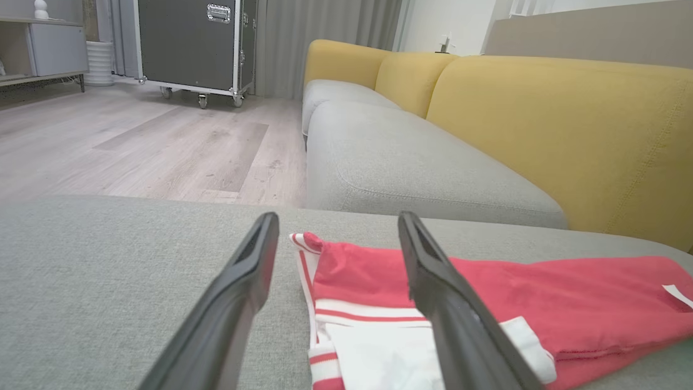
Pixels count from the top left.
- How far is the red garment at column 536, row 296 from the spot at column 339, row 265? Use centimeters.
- 17.2 centimeters
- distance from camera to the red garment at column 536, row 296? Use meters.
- 0.257 meters
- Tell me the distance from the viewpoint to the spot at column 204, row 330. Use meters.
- 0.062 meters
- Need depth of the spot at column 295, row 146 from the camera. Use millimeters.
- 1892 millimeters
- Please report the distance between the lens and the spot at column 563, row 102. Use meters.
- 0.809 meters
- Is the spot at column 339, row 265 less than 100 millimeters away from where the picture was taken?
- No
